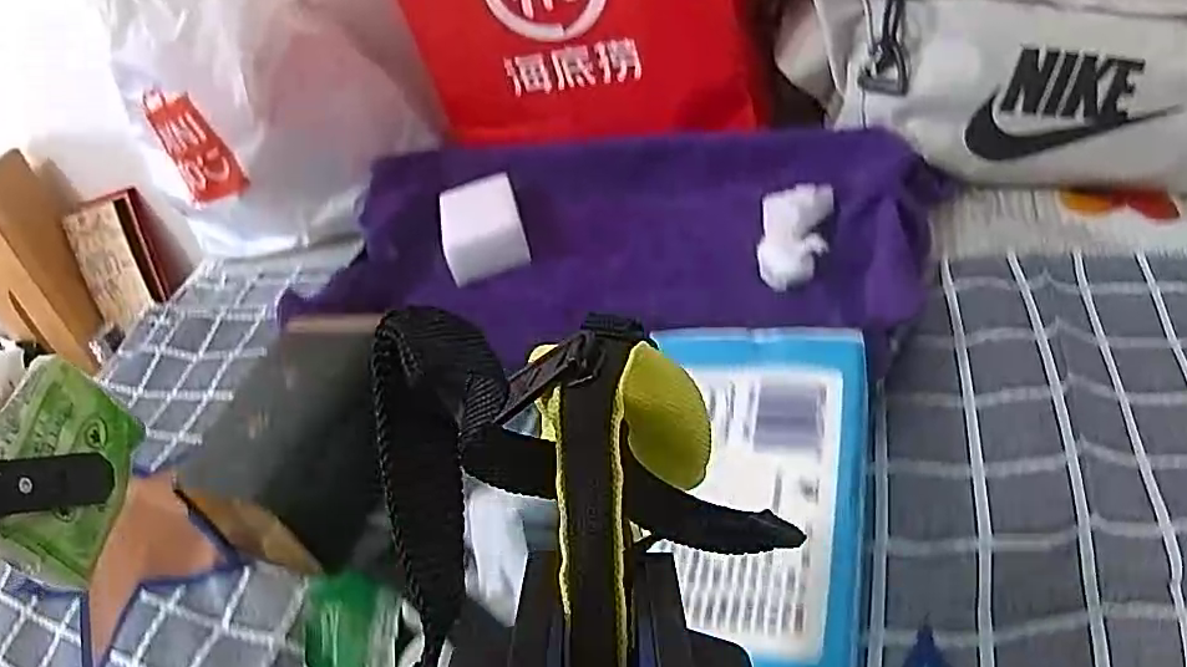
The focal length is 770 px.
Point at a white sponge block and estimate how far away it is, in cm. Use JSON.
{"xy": [483, 237], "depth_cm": 46.3}
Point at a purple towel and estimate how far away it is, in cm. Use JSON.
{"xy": [649, 230], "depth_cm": 47.0}
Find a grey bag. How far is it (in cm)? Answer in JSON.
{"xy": [1023, 46], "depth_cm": 36.1}
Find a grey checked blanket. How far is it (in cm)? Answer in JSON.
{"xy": [1182, 523], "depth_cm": 23.9}
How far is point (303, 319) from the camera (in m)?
0.398
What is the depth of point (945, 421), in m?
0.316
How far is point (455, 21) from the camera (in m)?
0.476
